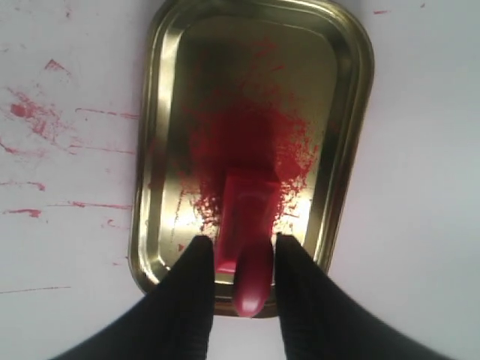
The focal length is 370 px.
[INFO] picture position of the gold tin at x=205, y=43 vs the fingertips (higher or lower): higher
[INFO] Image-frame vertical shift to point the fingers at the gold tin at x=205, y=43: up
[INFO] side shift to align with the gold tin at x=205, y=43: 14 millimetres to the left
